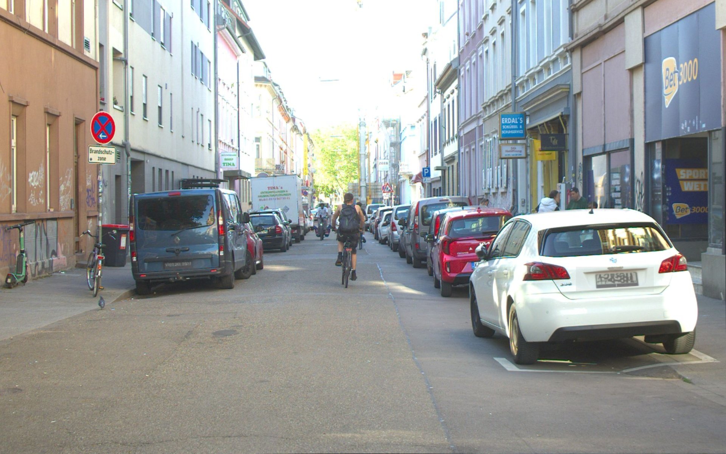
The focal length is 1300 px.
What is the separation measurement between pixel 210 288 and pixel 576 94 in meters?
11.5

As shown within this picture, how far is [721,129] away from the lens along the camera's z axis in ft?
62.4

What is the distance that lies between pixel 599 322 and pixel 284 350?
3.32 meters

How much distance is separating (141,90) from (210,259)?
15372 millimetres

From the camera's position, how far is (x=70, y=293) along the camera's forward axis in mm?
22744

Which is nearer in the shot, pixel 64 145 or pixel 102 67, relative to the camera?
pixel 64 145

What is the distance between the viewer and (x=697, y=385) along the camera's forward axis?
37.1 ft

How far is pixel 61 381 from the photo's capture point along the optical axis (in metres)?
11.3

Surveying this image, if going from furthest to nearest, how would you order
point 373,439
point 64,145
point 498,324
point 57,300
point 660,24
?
point 64,145 → point 660,24 → point 57,300 → point 498,324 → point 373,439

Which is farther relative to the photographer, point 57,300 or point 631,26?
point 631,26

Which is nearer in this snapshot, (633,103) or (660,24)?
(660,24)

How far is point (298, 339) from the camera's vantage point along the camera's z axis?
47.6ft

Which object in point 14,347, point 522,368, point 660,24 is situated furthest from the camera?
point 660,24

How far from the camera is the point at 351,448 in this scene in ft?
26.9

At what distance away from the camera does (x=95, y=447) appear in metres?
8.36

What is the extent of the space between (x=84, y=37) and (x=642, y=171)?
13.8 m

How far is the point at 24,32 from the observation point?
25026 mm

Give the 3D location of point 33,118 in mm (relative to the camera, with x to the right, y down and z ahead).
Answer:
(-6532, -2066, 25896)

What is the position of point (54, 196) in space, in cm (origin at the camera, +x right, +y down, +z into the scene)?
(-648, -54, 2741)

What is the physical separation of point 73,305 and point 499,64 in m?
31.7

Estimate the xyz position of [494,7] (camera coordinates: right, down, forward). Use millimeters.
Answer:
(5357, -8566, 52089)

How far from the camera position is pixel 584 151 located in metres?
30.4

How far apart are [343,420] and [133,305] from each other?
11.3 metres
